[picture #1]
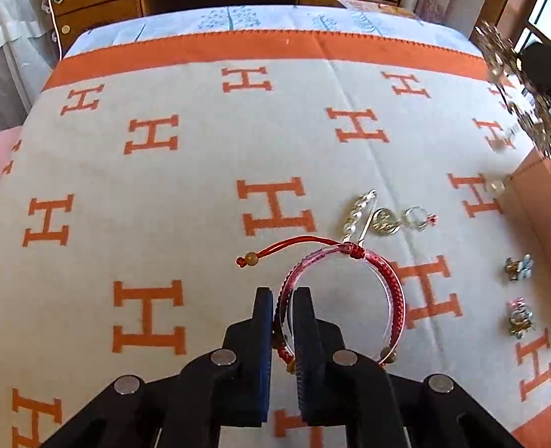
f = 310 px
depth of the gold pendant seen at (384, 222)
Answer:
0.203 m
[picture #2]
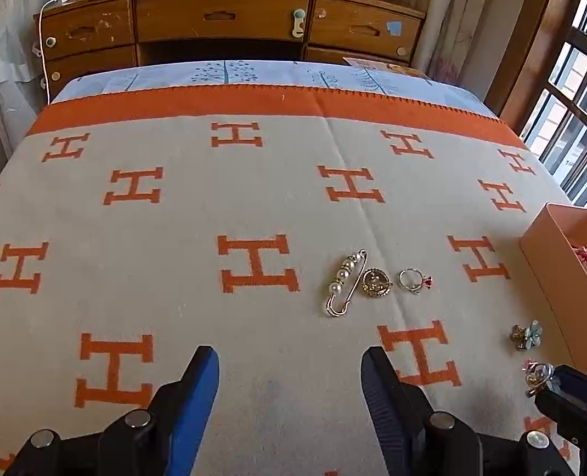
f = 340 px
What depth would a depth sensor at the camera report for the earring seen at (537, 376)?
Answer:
0.152 m
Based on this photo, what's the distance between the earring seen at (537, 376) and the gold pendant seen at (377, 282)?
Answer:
0.123 m
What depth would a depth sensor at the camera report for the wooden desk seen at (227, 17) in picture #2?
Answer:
0.793 m
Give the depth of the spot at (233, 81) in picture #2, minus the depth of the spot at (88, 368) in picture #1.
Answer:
0.243 m
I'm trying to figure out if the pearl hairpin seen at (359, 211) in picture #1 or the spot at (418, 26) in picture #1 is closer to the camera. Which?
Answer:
the pearl hairpin seen at (359, 211) in picture #1
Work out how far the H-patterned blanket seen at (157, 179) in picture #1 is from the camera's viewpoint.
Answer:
0.212 m
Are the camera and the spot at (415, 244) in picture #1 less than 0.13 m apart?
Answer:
nope
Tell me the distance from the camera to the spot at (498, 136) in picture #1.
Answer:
0.270 m
